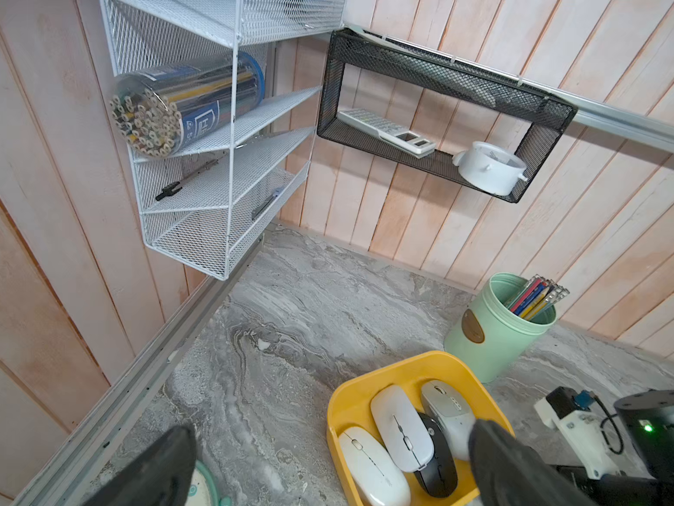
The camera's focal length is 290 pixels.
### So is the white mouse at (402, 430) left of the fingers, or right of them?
right

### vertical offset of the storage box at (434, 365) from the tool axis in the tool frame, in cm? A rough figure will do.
25 down

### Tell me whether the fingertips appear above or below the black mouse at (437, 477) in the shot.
above

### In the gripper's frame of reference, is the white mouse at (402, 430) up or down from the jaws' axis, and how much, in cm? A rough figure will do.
26 down

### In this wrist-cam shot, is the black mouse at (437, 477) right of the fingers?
yes

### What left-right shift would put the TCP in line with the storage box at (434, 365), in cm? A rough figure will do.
16 right

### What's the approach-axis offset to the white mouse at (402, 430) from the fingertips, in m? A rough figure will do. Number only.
0.18

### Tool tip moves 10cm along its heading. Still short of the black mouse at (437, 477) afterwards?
yes

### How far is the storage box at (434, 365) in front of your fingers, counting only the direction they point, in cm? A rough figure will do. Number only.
28

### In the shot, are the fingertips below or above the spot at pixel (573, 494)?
above

